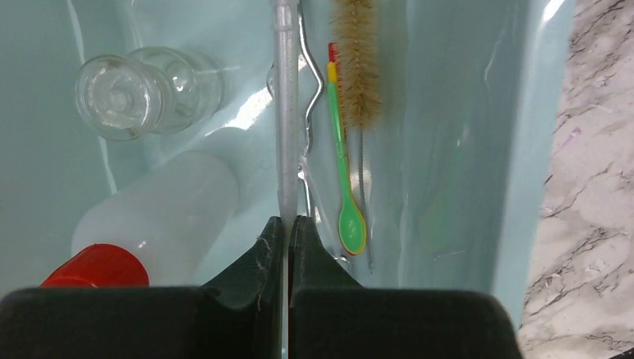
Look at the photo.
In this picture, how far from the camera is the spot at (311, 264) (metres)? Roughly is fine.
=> Looks like 0.09 m.
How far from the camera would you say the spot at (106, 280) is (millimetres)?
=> About 132 mm.
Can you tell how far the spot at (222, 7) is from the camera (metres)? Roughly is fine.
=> The depth is 0.22 m.
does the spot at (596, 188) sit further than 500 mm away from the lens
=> nope
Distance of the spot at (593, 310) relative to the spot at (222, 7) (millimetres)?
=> Roughly 355 mm in a straight line.
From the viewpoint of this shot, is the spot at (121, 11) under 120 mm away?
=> nope
